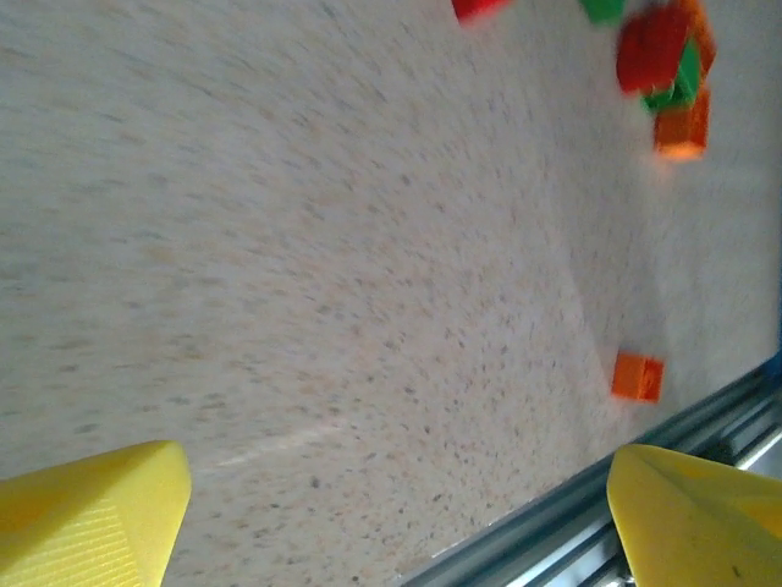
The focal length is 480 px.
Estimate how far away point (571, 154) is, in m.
0.288
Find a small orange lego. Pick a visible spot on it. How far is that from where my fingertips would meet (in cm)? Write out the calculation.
Where the fingertips would meet: pixel (397, 467), depth ≈ 9.3 cm
Small orange lego: pixel (639, 373), depth ≈ 32.3 cm
Forward = object depth - fingertip depth = 32.3 - 9.3 = 23.0 cm
Right of the fingertips ≈ 16.9 cm
Down from the fingertips ≈ 2.1 cm
Straight-line distance = √(forward² + right² + down²) = √(23.0² + 16.9² + 2.1²) = 28.6 cm
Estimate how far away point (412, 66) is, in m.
0.214
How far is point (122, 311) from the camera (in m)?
0.152
